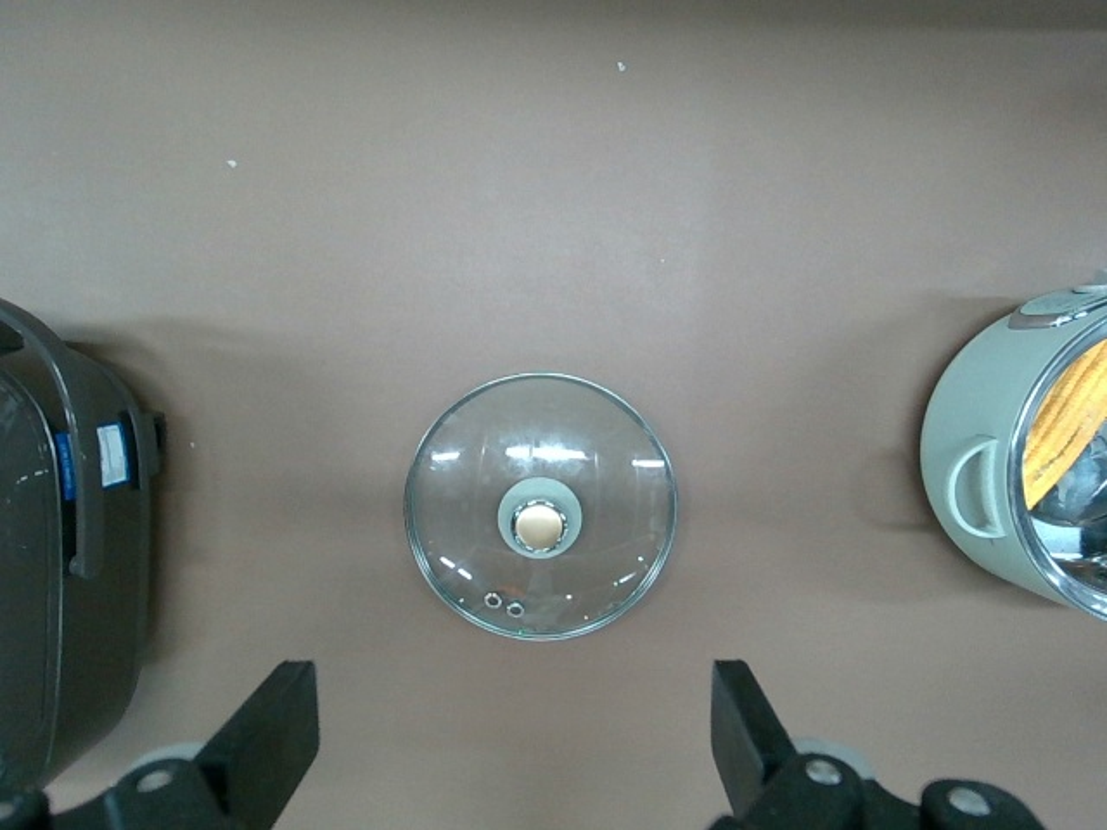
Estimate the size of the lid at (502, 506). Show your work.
Actual size ≈ 23.8 cm
Edges: (405, 506), (675, 506)
Size in pixels = 675 - 405 = 270 px
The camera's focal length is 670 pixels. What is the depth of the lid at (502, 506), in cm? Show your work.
Depth = focal length * actual size / size in pixels = 670 * 23.8 / 270 = 59.1 cm
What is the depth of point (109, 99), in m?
0.558
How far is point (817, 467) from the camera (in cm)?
59.4
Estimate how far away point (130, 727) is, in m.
0.613
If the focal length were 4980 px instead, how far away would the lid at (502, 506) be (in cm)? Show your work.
Depth = focal length * actual size / size in pixels = 4980 * 23.8 / 270 = 439.0 cm
